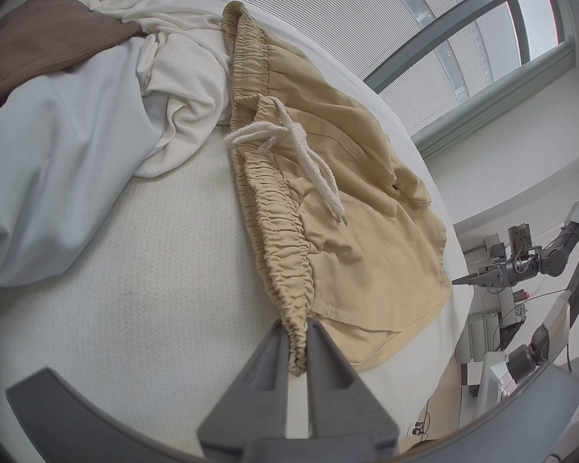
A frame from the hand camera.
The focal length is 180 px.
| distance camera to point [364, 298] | 0.144 m |
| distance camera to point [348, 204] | 0.175 m |
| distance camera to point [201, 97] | 0.095 m |
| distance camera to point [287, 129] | 0.111 m |
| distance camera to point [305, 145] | 0.111 m |
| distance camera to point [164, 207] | 0.092 m |
